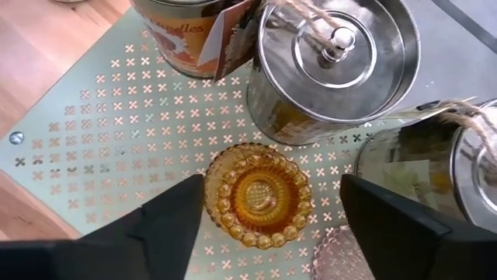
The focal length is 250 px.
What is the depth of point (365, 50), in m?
0.119
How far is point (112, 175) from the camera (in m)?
0.185
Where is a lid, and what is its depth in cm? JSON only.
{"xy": [345, 82], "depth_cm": 11.6}
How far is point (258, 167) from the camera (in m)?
0.169
